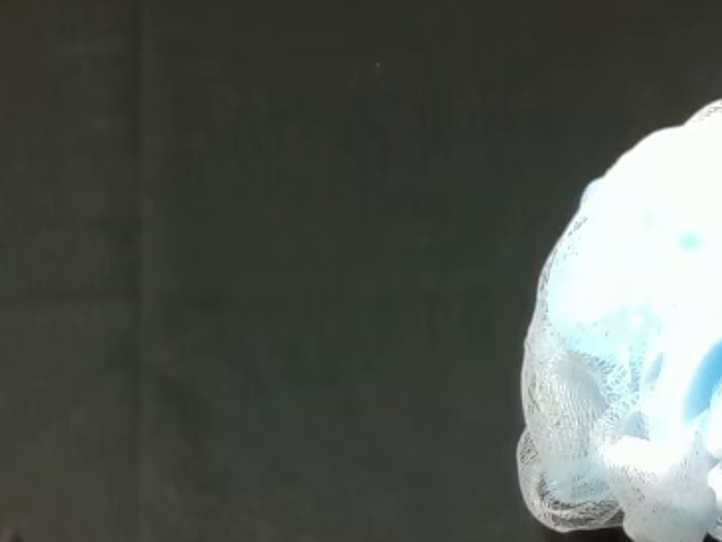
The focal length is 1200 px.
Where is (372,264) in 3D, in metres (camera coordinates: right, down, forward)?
(0.004, -0.002, 0.414)

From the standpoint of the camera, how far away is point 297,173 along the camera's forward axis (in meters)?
0.43

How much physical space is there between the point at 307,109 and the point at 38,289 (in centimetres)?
11.9

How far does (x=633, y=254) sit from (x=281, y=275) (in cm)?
13.4

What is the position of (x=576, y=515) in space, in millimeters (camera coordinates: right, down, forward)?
(63, 71, 347)

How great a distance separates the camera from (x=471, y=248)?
1.377ft

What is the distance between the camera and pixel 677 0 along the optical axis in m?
0.49

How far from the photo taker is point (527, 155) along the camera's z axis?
1.455 ft

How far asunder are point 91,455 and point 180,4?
19.0 centimetres

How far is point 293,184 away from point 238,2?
90mm

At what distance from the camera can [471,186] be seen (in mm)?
434

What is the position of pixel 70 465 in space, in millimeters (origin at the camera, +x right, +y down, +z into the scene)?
(-88, 59, 369)

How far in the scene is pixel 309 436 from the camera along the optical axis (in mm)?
378

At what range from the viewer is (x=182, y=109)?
1.465 ft

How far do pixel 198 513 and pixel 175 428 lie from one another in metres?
0.03

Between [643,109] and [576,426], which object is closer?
[576,426]

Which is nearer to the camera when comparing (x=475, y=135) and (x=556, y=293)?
(x=556, y=293)

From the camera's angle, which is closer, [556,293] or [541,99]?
[556,293]

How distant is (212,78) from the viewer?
1.494 feet

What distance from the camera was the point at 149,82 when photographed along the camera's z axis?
0.45m

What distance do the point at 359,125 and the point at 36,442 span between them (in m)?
0.16
